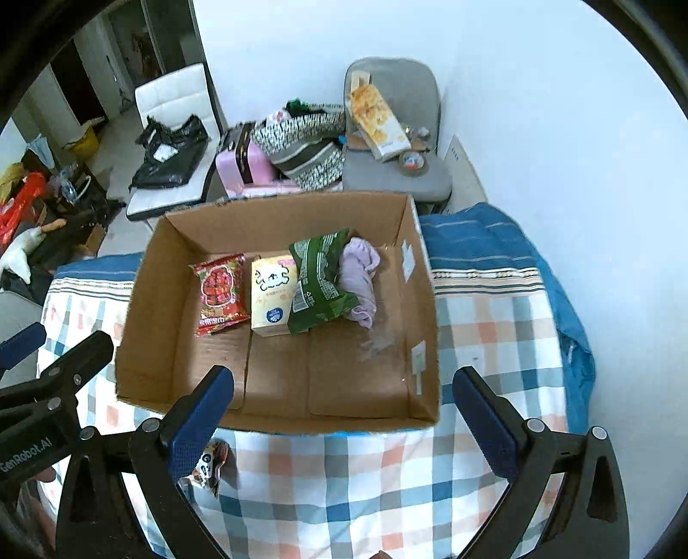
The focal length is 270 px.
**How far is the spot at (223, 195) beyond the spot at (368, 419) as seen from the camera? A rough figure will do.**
roughly 732 mm

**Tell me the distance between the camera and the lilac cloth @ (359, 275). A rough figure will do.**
roughly 316 mm

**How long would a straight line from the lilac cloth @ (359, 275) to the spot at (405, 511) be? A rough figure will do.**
roughly 315 mm

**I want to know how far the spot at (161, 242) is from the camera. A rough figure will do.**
roughly 300 mm

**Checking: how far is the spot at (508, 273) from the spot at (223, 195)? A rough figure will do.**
roughly 1082 mm

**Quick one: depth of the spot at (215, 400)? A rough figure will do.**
roughly 87 mm

